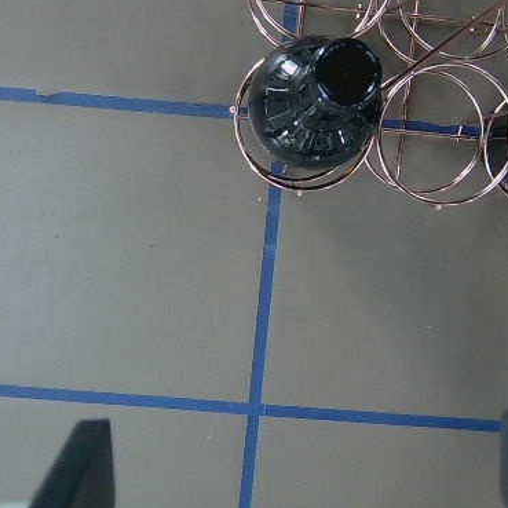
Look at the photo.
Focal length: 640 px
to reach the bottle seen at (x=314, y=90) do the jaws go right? Yes.
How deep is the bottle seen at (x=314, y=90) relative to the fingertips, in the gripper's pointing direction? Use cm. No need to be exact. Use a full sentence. Along the gripper's pointing direction, the bottle seen at (x=314, y=90) lies ahead of the fingertips by 10 cm.
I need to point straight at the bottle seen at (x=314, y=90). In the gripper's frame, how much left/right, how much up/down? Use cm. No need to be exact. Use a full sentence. To center the bottle seen at (x=314, y=90) on the tool axis, the gripper moves 1 cm right and 9 cm up.
